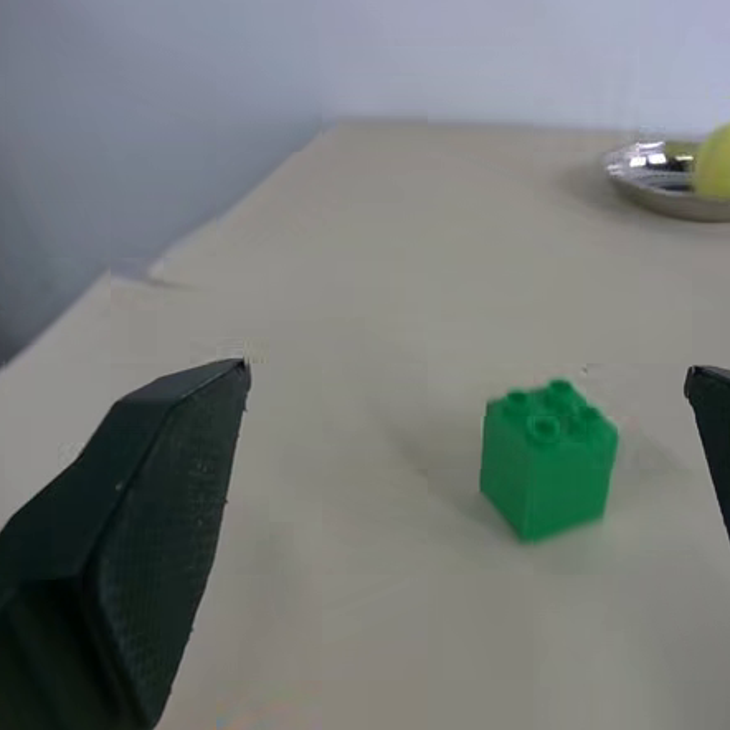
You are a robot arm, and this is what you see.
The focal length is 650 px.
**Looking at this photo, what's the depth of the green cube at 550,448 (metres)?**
about 0.20 metres

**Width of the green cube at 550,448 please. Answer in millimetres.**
about 45 millimetres

